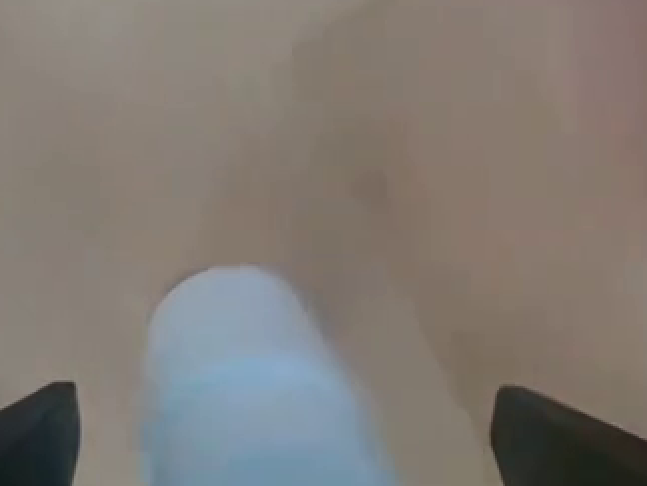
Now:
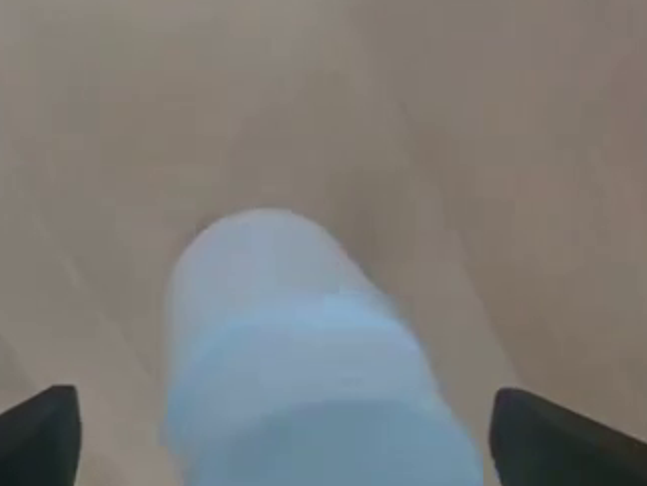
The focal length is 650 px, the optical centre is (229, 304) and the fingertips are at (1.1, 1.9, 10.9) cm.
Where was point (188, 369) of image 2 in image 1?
[162, 407]
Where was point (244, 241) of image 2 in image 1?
[218, 298]
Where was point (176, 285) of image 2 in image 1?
[152, 328]
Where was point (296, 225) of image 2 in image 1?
[264, 286]
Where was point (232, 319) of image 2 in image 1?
[204, 369]
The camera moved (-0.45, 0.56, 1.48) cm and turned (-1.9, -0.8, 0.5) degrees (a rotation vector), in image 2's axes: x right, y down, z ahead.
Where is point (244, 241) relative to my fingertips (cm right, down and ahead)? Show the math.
Same point in image 1: (218, 298)
Lens distortion: small
Corrected for the turn = (218, 298) rotated by (1.9, 0.8, -0.5) degrees = (227, 276)
Parallax in y = 276 − 241 = 35 px
Pixels from centre = 276 − 304 = -28 px
Depth = (focal length × move down − pixels from centre × move ahead) / parallax = (650 × 0.56 − (-28) × 1.48) / 35 = (364 − (-41.44)) / 35 = 405.44 / 35 = 11.6 cm
Right of the camera = (x − centre x) × depth / focal length = (244 − 229) × 11.6 / 650 = 0.3 cm
Down from the camera = (y − centre y) × depth / focal length = (241 − 304) × 11.6 / 650 = -1.1 cm
From the fingertips = (right, down, depth) − fingertips = (0.3, -1.1, 11.6) − (1.1, 1.9, 10.9) = (-0.8, -3.0, 0.7) cm
Between the fingers? no
